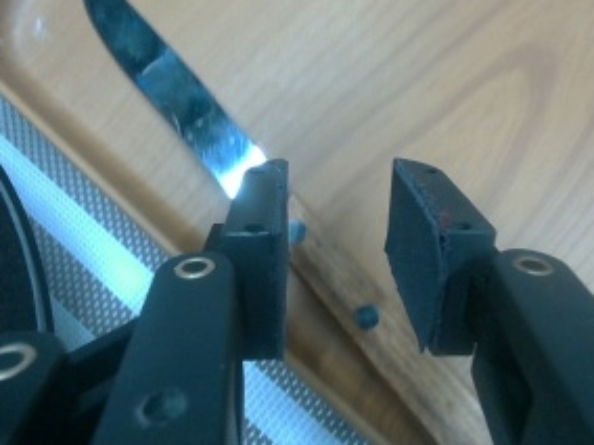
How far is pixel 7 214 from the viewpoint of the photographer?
5.46 inches

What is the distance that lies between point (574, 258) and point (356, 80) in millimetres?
91

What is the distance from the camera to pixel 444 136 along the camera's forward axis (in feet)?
0.482

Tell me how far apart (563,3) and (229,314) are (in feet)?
0.512

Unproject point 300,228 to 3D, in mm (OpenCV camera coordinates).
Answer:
(1, 2, 125)

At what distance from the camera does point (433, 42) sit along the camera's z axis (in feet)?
0.492

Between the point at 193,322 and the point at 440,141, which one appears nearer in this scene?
the point at 193,322

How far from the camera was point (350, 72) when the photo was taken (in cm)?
15.1

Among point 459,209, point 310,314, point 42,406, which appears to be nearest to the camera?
point 42,406

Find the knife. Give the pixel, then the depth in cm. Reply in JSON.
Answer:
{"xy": [176, 92], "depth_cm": 14.3}

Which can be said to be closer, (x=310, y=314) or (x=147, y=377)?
(x=147, y=377)

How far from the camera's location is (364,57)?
15.1cm

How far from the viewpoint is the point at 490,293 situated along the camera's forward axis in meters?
0.076

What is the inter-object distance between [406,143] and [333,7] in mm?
52

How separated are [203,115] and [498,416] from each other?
0.113 metres

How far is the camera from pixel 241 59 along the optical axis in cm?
15.2

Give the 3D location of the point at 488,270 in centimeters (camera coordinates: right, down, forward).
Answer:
(3.4, 0.9, 7.9)

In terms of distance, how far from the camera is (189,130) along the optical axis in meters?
0.141
